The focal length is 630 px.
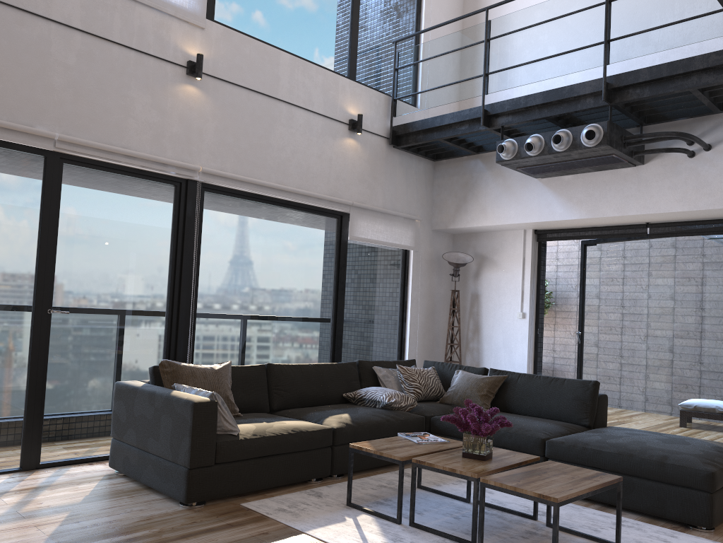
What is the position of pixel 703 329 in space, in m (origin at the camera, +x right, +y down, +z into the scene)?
(3.07, 0.43, 5.63)

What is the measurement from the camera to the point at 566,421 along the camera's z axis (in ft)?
15.5

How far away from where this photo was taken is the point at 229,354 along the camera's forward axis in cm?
507

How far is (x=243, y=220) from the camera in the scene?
5.16 m

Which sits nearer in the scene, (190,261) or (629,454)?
(629,454)

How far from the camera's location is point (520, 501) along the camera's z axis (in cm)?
383

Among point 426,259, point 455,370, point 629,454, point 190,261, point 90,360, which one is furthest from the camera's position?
point 426,259

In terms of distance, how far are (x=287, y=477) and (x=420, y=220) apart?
11.5 ft

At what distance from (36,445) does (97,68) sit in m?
2.51

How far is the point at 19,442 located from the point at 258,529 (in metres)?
1.85

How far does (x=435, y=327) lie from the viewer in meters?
6.85

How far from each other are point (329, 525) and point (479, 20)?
587 centimetres

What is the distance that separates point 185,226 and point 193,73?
1144 millimetres

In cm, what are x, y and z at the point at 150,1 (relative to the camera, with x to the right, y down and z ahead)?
(-151, -200, 449)

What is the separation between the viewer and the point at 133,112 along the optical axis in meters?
4.41

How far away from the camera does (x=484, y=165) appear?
20.9ft

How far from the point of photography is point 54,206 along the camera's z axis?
4.07 metres

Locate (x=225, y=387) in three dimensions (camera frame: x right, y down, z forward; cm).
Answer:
(-90, 70, 415)

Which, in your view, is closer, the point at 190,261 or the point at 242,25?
the point at 190,261

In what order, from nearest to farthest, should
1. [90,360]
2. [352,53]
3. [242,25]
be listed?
[90,360] < [242,25] < [352,53]

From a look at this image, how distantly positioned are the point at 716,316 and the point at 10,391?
18.3 ft

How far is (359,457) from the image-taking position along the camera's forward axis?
426 cm

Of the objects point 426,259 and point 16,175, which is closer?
point 16,175
